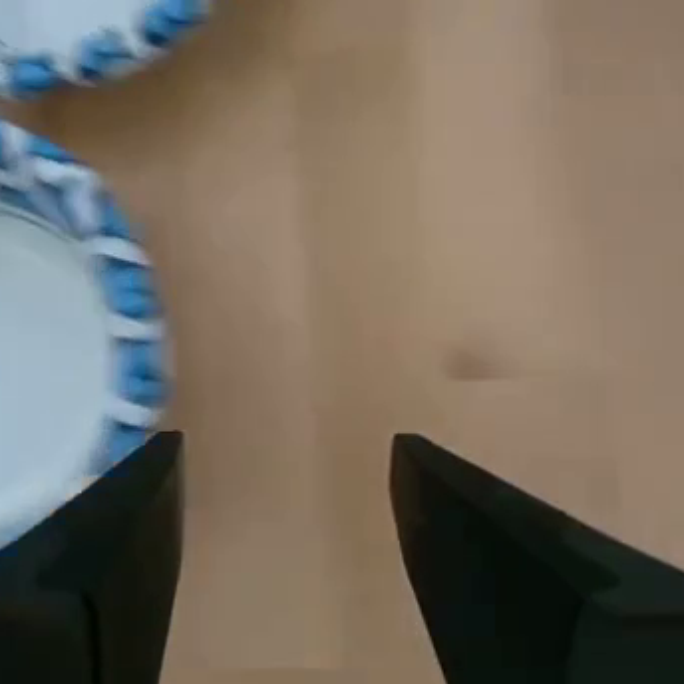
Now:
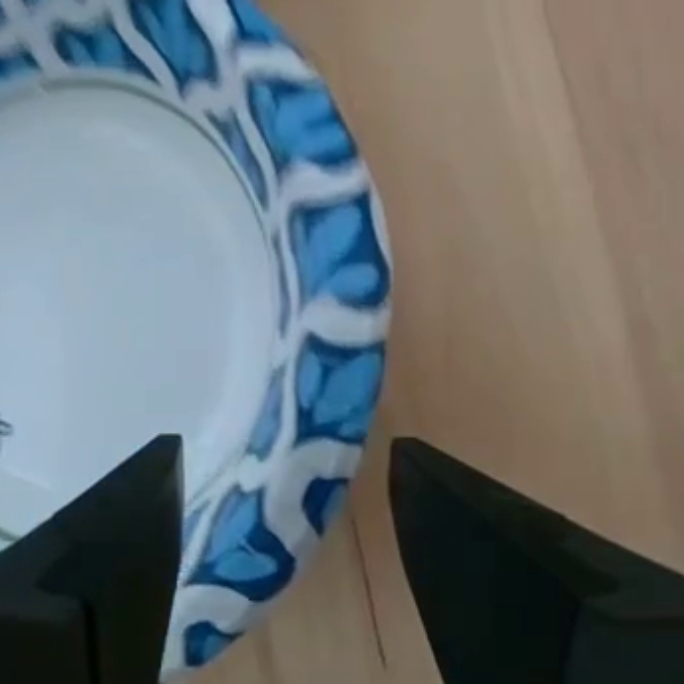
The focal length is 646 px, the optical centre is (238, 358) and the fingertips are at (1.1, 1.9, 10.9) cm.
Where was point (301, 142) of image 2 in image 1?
[121, 300]
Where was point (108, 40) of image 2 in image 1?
[29, 197]
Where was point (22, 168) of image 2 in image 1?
out of view
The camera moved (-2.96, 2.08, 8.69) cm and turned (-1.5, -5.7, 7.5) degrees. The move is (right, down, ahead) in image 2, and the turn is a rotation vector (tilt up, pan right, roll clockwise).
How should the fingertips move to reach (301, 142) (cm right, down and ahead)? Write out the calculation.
Match in image 1: (121, 300)
Lens distortion: small
Corrected for the turn = (121, 300) rotated by (1.5, 5.7, -7.5) degrees = (178, 295)
Parallax in y = 295 - 142 = 153 px
Pixels from centre = 295 - 358 = -63 px
Depth = (focal length * move down - pixels from centre * move ahead) / parallax = (646 * 2.08 - (-63) * 8.69) / 153 = (1343.68 - (-547.47)) / 153 = 1891.15 / 153 = 12.4 cm
Right of the camera = (x - centre x) * depth / focal length = (301 - 238) * 12.4 / 646 = 1.2 cm
Down from the camera = (y - centre y) * depth / focal length = (142 - 358) * 12.4 / 646 = -4.1 cm
From the fingertips = (right, down, depth) - fingertips = (1.2, -4.1, 12.4) - (1.1, 1.9, 10.9) = (0.1, -6.0, 1.5) cm
Between the fingers? no
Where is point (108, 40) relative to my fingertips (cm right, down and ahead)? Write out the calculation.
Match in image 1: (29, 197)
Lens distortion: small
Corrected for the turn = (29, 197) rotated by (1.5, 5.7, -7.5) degrees = (77, 208)
Parallax in y = 208 - 40 = 168 px
Pixels from centre = 208 - 358 = -150 px
Depth = (focal length * move down - pixels from centre * move ahead) / parallax = (646 * 2.08 - (-150) * 8.69) / 168 = (1343.68 - (-1303.5)) / 168 = 2647.18 / 168 = 15.8 cm
Right of the camera = (x - centre x) * depth / focal length = (108 - 238) * 15.8 / 646 = -3.2 cm
Down from the camera = (y - centre y) * depth / focal length = (40 - 358) * 15.8 / 646 = -7.8 cm
From the fingertips = (right, down, depth) - fingertips = (-3.2, -7.8, 15.8) - (1.1, 1.9, 10.9) = (-4.3, -9.7, 4.9) cm
Between the fingers? no
